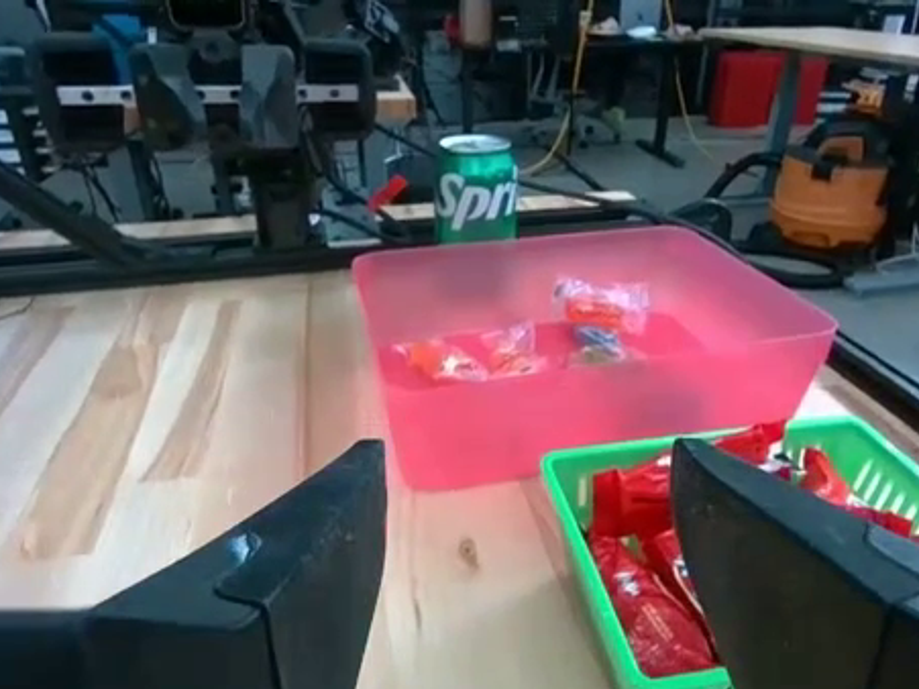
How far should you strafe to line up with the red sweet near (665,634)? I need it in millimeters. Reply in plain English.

Measured sideways from the fingers, the position of the red sweet near (665,634) is 54mm to the right.

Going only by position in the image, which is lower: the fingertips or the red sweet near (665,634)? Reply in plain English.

The red sweet near (665,634) is lower in the image.

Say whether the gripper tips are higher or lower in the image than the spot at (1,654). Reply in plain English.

The gripper tips are higher in the image.

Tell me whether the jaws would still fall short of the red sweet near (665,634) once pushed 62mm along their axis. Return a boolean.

true

